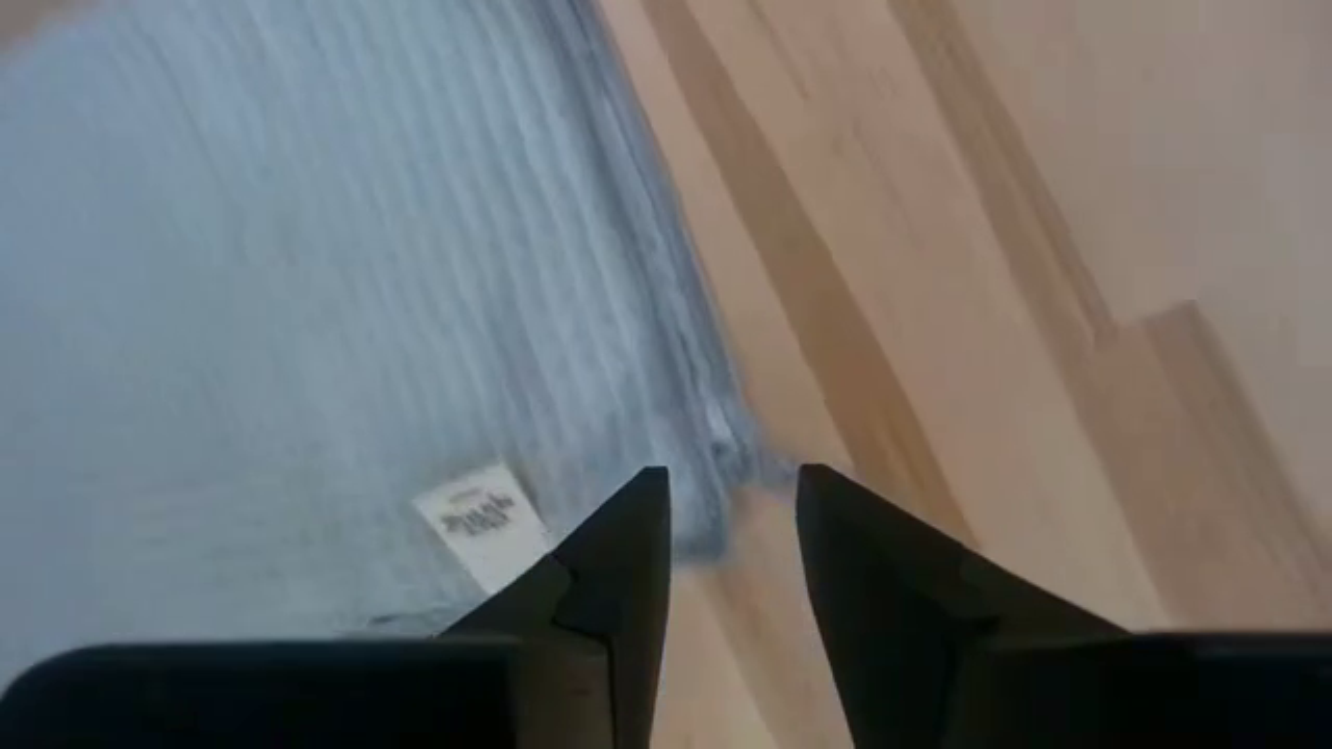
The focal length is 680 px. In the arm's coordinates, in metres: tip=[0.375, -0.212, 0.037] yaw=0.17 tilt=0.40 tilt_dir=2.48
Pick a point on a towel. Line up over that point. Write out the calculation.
Towel: at (313, 313)
Where the gripper would land: (774, 446)
Offset right in the picture ~ -0.124 m
Offset up in the picture ~ 0.030 m
Picture right, in the arm's axes = (cos(yaw), sin(yaw)) = (cos(0.17), sin(0.17)) = (0.986, 0.169)
Picture up, in the arm's axes = (-sin(yaw), cos(yaw)) = (-0.169, 0.986)
Move = offset right * picture right + offset up * picture up = -0.124 * (0.986, 0.169) + 0.030 * (-0.169, 0.986) = (-0.127, 0.009) m
Target = tip + move = (0.375, -0.212) + (-0.127, 0.009) = (0.248, -0.203) m
Distance to move = sqrt((-0.127)**2 + 0.009**2) = 0.127 m
Lined up before the move (within 0.02 m)? 0.127 >= 0.02, so no
